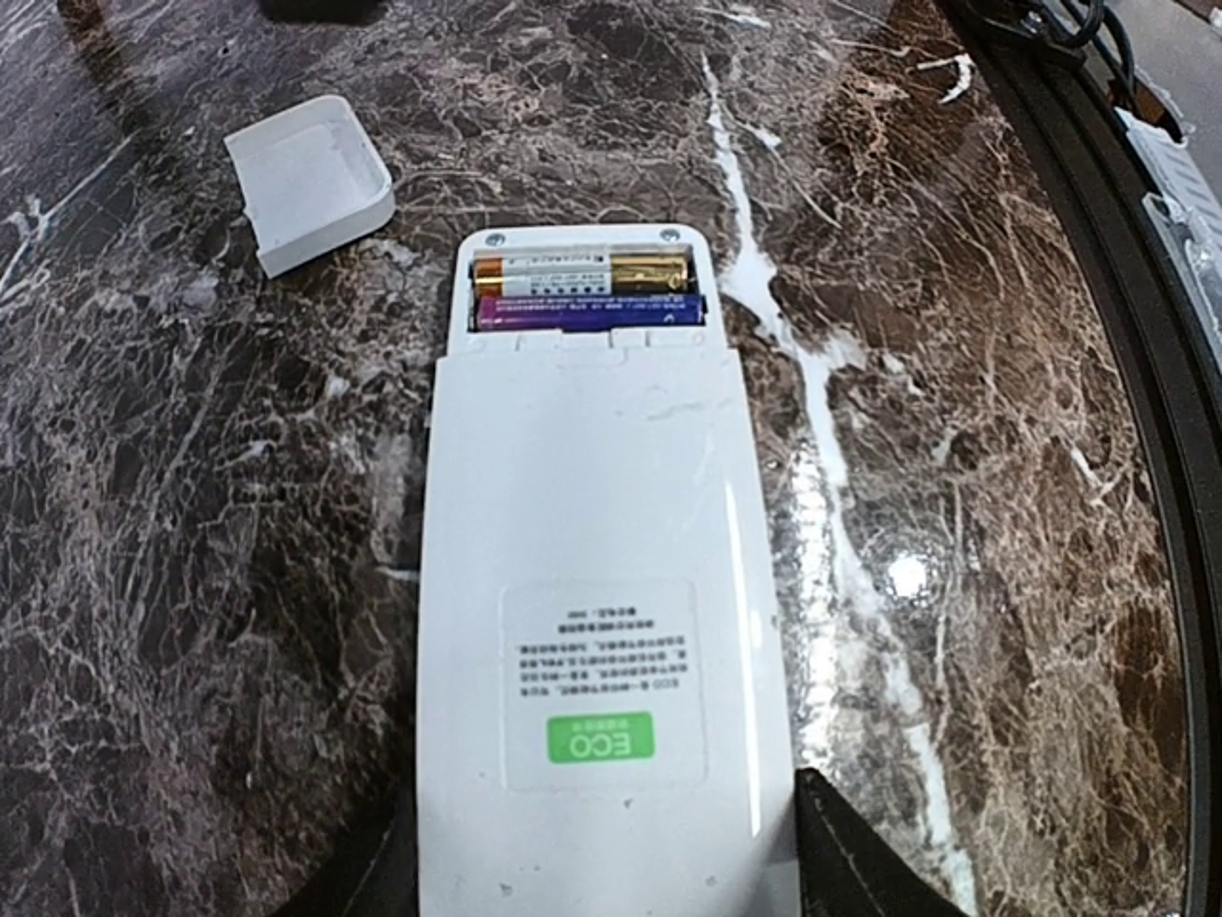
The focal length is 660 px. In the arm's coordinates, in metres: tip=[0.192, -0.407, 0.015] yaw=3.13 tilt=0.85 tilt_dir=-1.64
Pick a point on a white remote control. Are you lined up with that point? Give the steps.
White remote control: pixel (583, 631)
Where the gripper would land if lowered vertically: (611, 808)
Offset right in the picture ≈ -0.004 m
Offset up in the picture ≈ 0.027 m
Picture right, in the arm's axes = (cos(yaw), sin(yaw)) = (cos(3.13), sin(3.13)) = (-1.000, 0.012)
Picture up, in the arm's axes = (-sin(yaw), cos(yaw)) = (-0.012, -1.000)
Move = offset right · picture right + offset up · picture up = -0.004 · (-1.000, 0.012) + 0.027 · (-0.012, -1.000) = (0.004, -0.027) m
Goal = tip + move = (0.192, -0.407) + (0.004, -0.027) = (0.196, -0.434) m
Distance to move = √(0.004² + (-0.027)²) = 0.027 m
Lined up (within 0.02 m)? 0.027 ≥ 0.02, so no
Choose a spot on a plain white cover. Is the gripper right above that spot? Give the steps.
Plain white cover: pixel (306, 182)
Where the gripper would land if lowered vertically: (611, 808)
Offset right in the picture ≈ -0.074 m
Offset up in the picture ≈ 0.135 m
Picture right, in the arm's axes = (cos(yaw), sin(yaw)) = (cos(3.13), sin(3.13)) = (-1.000, 0.012)
Picture up, in the arm's axes = (-sin(yaw), cos(yaw)) = (-0.012, -1.000)
Move = offset right · picture right + offset up · picture up = -0.074 · (-1.000, 0.012) + 0.135 · (-0.012, -1.000) = (0.072, -0.136) m
Goal = tip + move = (0.192, -0.407) + (0.072, -0.136) = (0.264, -0.543) m
Distance to move = √(0.072² + (-0.136)²) = 0.154 m
Lined up (within 0.02 m)? 0.154 ≥ 0.02, so no
